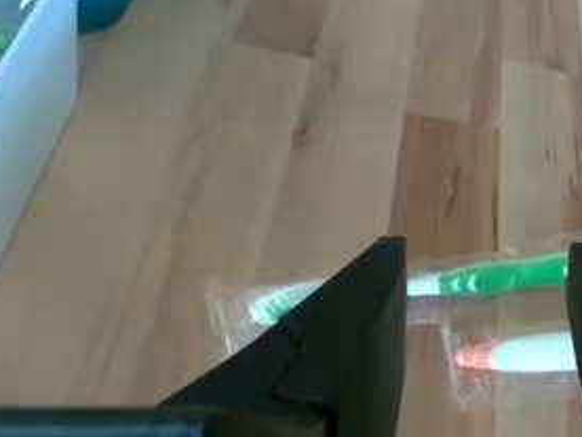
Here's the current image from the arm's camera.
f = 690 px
Q: Which of point (x=327, y=7) and point (x=182, y=153) is at the front, depth-wise?
A: point (x=182, y=153) B: point (x=327, y=7)
A: A
Q: does the green-handled toothbrush @ (x=486, y=279) sit further than 5.8 inches away from the lens
A: Yes B: No
A: A
Q: What's the camera's distance to point (x=15, y=237)?
A: 10.1 inches B: 19.8 inches C: 5.2 inches
A: A
Q: Could you estimate how far point (x=279, y=210) is from the camera?
A: 10.6 inches B: 5.3 inches
A: A
Q: Estimate how far point (x=182, y=153) lies from the green-handled toothbrush @ (x=486, y=279) in the physical scene.
A: 1.8 inches B: 5.1 inches C: 3.0 inches D: 1.1 inches
A: B
Q: How far off is point (x=519, y=235) from whoever took this picture?
A: 19.8 inches B: 10.6 inches
A: B
Q: How far do you reckon point (x=279, y=210) is from point (x=15, y=237)?
A: 7.6 inches B: 3.5 inches
A: B
Q: Any idea how far point (x=519, y=235) is from point (x=146, y=317)?
A: 19.1 inches B: 5.7 inches C: 10.4 inches
A: B
